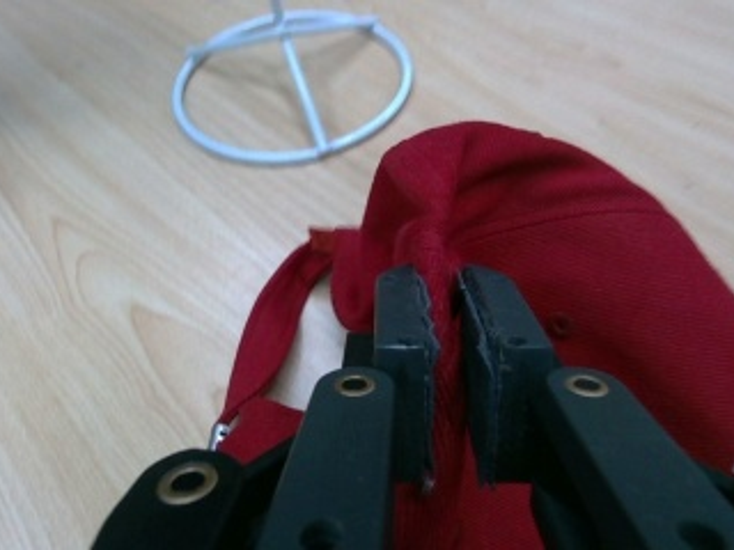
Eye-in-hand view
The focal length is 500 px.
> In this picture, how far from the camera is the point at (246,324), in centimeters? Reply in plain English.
In this image, the depth of the point at (246,324) is roughly 19.6 cm.
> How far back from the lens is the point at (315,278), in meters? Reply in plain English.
The point at (315,278) appears at a camera distance of 0.209 m.
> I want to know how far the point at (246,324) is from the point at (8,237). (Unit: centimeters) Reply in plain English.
The 3D distance between the point at (246,324) and the point at (8,237) comes to 13.1 cm.
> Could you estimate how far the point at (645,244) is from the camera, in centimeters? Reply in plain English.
From the viewpoint of this photo, the point at (645,244) is 13.8 cm away.
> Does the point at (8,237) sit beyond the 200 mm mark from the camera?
Yes.
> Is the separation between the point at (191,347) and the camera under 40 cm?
Yes.
